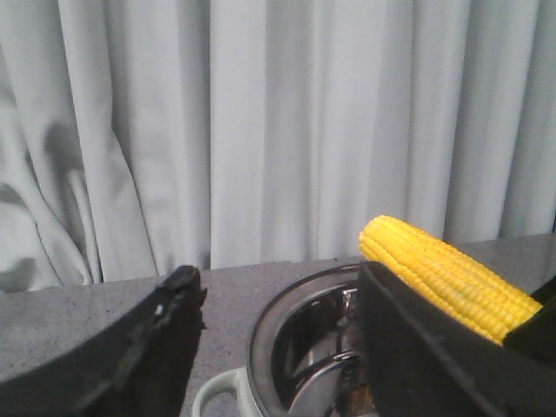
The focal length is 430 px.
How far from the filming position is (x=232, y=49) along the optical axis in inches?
22.64

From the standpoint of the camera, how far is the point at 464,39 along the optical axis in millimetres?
640

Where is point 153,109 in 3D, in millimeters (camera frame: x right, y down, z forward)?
(-177, -115, 607)

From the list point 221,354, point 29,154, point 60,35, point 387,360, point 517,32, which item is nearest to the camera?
point 387,360

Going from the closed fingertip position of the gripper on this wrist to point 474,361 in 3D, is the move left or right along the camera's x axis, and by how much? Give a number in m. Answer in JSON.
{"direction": "right", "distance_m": 0.030}

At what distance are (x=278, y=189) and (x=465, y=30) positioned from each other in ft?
1.18

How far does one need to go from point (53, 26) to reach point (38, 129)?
5.21 inches

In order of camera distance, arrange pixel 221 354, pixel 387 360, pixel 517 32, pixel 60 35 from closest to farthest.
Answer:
pixel 387 360
pixel 221 354
pixel 60 35
pixel 517 32

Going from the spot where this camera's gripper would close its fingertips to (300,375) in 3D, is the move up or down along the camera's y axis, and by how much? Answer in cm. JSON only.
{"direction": "down", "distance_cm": 12.1}

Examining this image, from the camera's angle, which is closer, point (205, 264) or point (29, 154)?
point (29, 154)

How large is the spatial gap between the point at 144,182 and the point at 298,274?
0.27m

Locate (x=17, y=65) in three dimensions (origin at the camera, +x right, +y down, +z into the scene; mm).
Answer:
(-326, -157, 540)

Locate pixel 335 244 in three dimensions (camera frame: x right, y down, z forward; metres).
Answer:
(0.095, 0.089, 0.711)

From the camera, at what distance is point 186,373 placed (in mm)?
97

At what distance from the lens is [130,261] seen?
2.128 feet

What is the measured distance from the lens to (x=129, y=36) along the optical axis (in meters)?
0.58

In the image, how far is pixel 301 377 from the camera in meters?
0.36

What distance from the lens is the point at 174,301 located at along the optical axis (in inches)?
3.49

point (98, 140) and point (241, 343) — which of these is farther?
point (98, 140)

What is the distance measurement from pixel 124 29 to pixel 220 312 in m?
0.40

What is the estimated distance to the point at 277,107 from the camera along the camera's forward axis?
61.7 centimetres

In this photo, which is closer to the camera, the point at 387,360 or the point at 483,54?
the point at 387,360

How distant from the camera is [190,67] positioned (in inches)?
22.74

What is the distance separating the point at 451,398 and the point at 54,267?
67.7cm

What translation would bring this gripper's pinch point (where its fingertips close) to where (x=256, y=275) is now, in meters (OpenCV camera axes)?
(-0.034, 0.098, 0.547)

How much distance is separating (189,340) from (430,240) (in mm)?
187

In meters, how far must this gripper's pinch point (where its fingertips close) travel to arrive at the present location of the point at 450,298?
0.14
